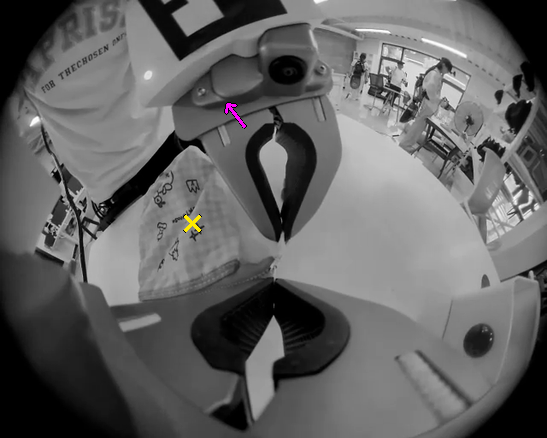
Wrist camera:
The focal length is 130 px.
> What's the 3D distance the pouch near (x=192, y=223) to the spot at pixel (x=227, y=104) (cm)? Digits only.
10.9
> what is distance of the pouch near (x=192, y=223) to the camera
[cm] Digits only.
11.6
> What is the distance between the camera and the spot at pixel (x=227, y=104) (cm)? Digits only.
5.9
